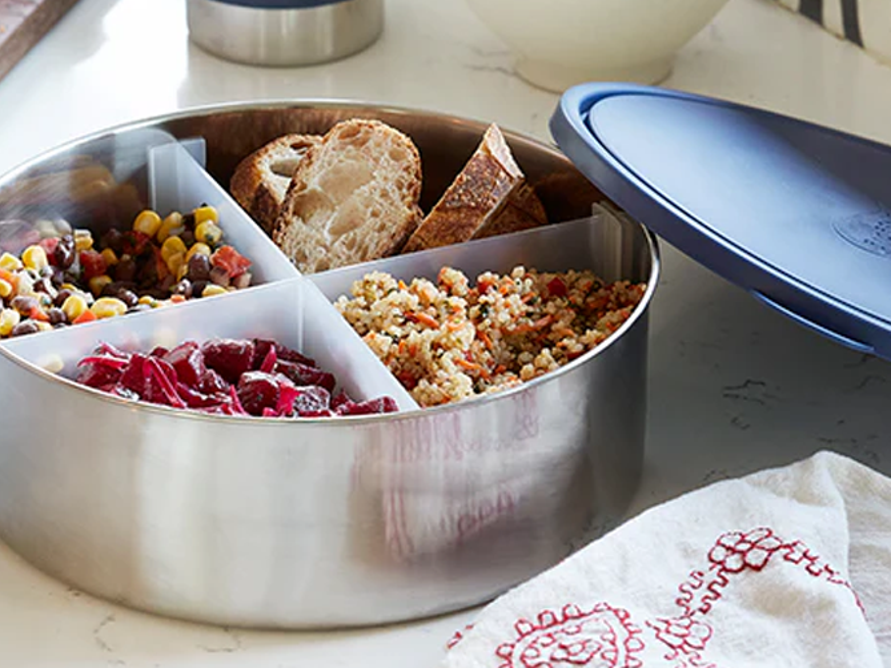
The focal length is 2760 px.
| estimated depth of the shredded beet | 94.6 centimeters |
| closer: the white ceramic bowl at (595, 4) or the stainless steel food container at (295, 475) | The stainless steel food container |
